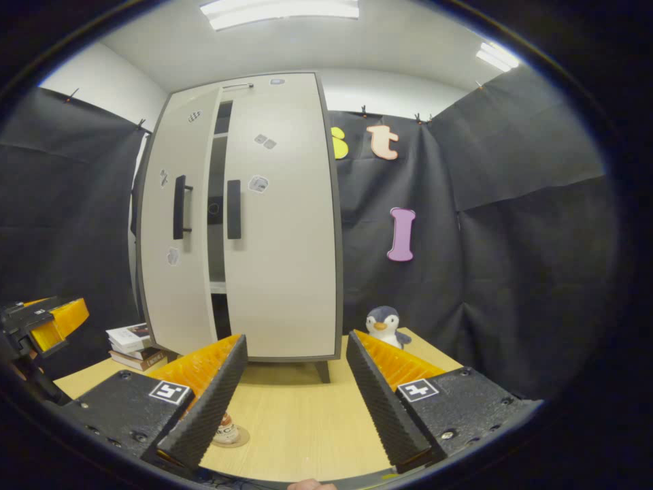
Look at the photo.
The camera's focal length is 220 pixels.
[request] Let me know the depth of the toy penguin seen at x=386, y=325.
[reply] 623 mm
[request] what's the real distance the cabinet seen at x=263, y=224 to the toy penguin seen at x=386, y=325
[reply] 499 mm
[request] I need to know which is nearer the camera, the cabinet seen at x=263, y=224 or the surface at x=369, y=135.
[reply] the cabinet seen at x=263, y=224
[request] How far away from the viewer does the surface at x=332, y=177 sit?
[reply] 498 mm
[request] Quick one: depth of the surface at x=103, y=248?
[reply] 660 mm
